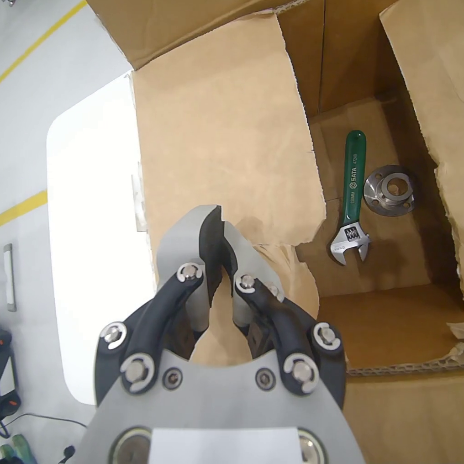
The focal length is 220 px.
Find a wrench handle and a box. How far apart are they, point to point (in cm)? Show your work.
Wrench handle: pixel (355, 145), depth ~ 25.0 cm
Box: pixel (254, 81), depth ~ 14.1 cm
Difference in the image plane ~ 13.5 cm
Depth difference = 25.0 - 14.1 = 10.9 cm
Distance = sqrt(difference in the image plane**2 + depth difference**2) = sqrt(13.5**2 + 10.9**2) = 17.4 cm
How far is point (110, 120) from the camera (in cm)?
40.7
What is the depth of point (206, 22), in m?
0.153
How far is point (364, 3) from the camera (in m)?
0.142
